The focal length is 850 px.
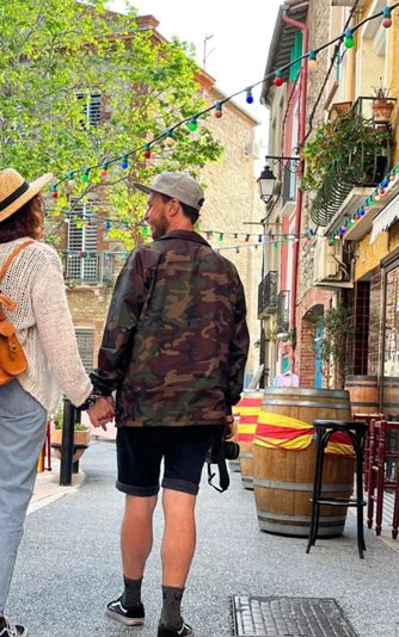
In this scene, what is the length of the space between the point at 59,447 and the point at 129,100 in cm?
1198

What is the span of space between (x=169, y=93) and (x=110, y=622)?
17158 mm

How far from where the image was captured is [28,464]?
3.05 metres

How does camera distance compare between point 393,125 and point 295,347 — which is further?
point 295,347

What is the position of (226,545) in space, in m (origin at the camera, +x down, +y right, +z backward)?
(1.41, 0.17, -5.18)

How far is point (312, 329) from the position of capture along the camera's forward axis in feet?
56.9

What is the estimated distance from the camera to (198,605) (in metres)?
3.69

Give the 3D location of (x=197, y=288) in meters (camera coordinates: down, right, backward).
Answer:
(-0.11, -0.01, -3.23)

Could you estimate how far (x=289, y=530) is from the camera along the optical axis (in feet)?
18.1

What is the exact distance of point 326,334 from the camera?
42.1ft

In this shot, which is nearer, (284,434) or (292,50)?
(284,434)

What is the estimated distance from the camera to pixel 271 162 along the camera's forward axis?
26313 mm

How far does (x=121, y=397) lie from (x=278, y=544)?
2462 millimetres

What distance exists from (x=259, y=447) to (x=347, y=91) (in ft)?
25.5

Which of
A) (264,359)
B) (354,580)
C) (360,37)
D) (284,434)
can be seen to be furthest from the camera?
(264,359)

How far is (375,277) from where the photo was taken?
1106 cm

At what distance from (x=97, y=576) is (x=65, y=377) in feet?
5.06

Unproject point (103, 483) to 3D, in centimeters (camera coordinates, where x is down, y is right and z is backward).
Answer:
(169, -98, -863)

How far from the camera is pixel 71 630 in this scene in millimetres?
3230

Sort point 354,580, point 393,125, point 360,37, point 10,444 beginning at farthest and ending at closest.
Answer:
point 360,37 > point 393,125 > point 354,580 > point 10,444

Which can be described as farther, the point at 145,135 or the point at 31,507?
the point at 145,135

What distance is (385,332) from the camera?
993 centimetres

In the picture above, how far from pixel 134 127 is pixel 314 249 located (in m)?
6.50
